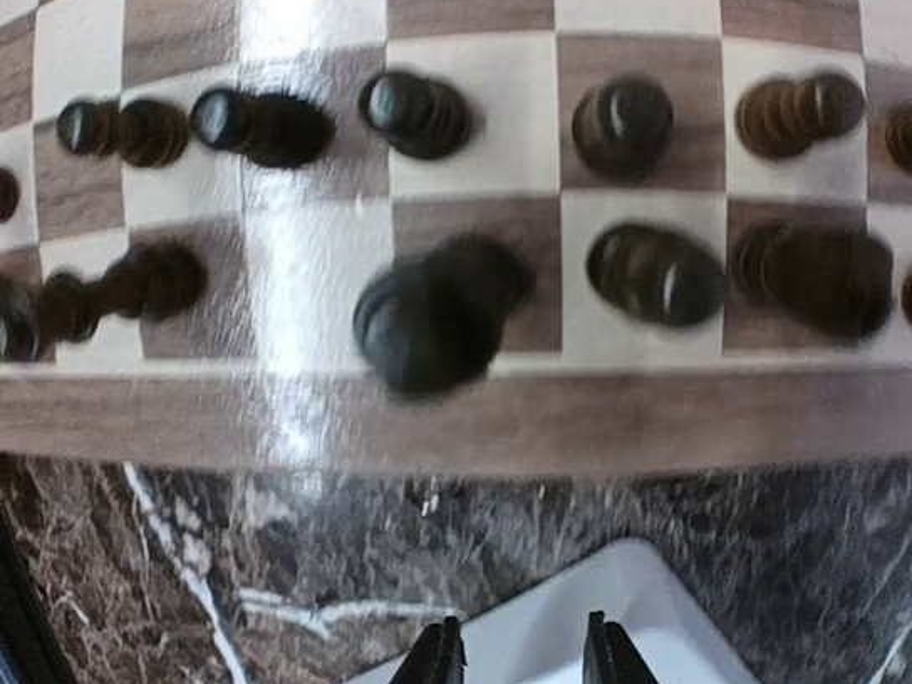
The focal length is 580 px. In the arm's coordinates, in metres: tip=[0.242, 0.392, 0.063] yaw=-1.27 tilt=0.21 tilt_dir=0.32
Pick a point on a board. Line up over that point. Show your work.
Board: pixel (255, 379)
Going straight down, the gripper lands at: (524, 514)
Gap right in the picture ≈ -0.055 m
Gap up in the picture ≈ 0.042 m
Picture right, in the arm's axes = (cos(yaw), sin(yaw)) = (cos(-1.27), sin(-1.27)) = (0.296, -0.955)
Picture up, in the arm's axes = (-sin(yaw), cos(yaw)) = (0.955, 0.296)
Move = gap right × picture right + gap up × picture up = -0.055 × (0.296, -0.955) + 0.042 × (0.955, 0.296) = (0.024, 0.065) m
Goal = tip + move = (0.242, 0.392) + (0.024, 0.065) = (0.266, 0.457) m
Length of the move = √(0.024² + 0.065²) = 0.069 m
Lined up before moving (within 0.02 m)? 0.069 ≥ 0.02, so no
